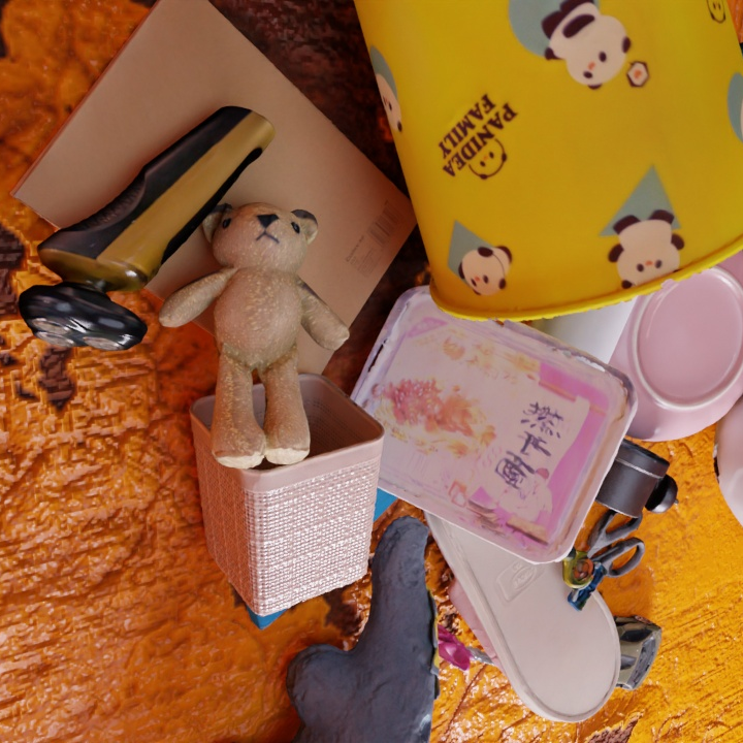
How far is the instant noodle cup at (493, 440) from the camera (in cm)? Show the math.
Edges: (364, 364), (604, 479)
Actual size across the line of sight ≈ 17.8 cm
Size in pixels = √((604 − 364)² + (479 − 364)²) = 266 px
Focal length ≈ 950 px
Distance = focal length × actual size / size in pixels = 950 × 17.8 / 266 = 63.6 cm
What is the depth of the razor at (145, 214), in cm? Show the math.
Edges: (224, 106), (65, 347)
Actual size across the line of sight ≈ 15.2 cm
Size in pixels = √((224 − 65)² + (347 − 106)²) = 289 px
Distance = focal length × actual size / size in pixels = 950 × 15.2 / 289 = 50.0 cm
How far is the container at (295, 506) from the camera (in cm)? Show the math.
Edges: (300, 375), (300, 602)
Actual size across the line of sight ≈ 13.7 cm
Size in pixels = 602 − 375 = 227 px
Distance = focal length × actual size / size in pixels = 950 × 13.7 / 227 = 57.3 cm
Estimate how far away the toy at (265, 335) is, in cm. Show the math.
Edges: (253, 202), (253, 468)
Actual size across the line of sight ≈ 14.5 cm
Size in pixels = 468 − 202 = 266 px
Distance = focal length × actual size / size in pixels = 950 × 14.5 / 266 = 51.8 cm
